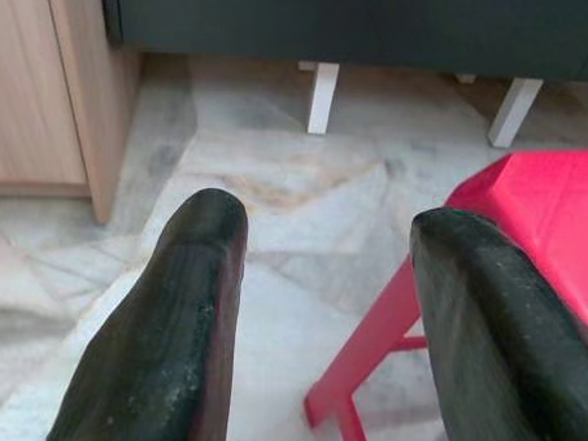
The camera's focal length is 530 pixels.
What's the distance to pixel (268, 164) from the camera position?
99.9 cm.
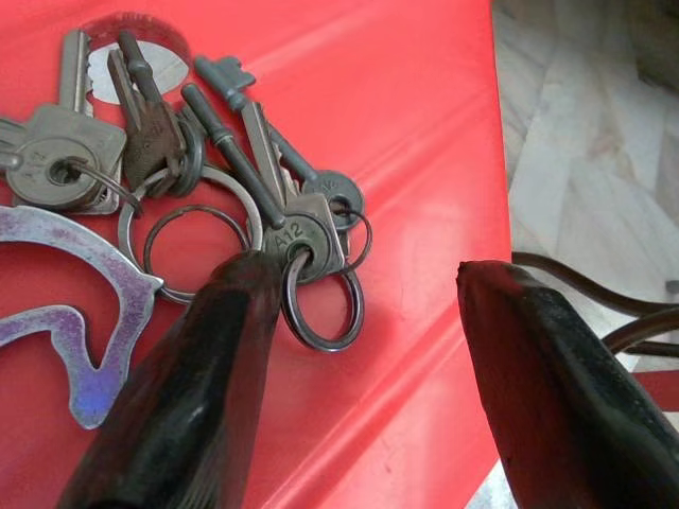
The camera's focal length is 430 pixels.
What's the distance to pixel (340, 304) from the camera position?
12.0 cm.
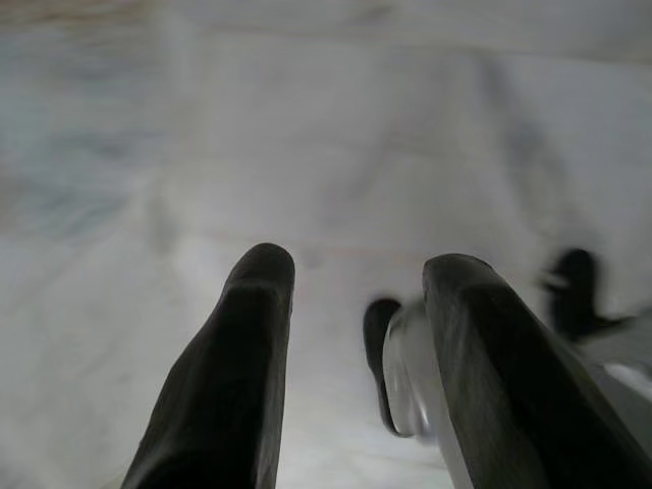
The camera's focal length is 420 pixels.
What's the distance to pixel (141, 46) from the camera position?
77.6 cm.
